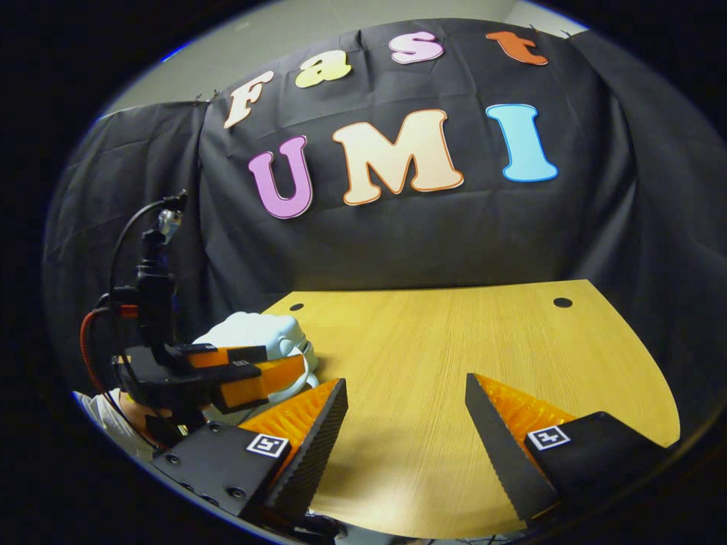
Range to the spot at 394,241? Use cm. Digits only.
76.5
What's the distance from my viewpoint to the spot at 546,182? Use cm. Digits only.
52.2
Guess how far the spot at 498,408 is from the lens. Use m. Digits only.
0.088
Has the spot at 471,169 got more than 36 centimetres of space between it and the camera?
yes
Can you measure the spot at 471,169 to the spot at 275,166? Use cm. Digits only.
69.6
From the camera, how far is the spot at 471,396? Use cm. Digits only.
12.4
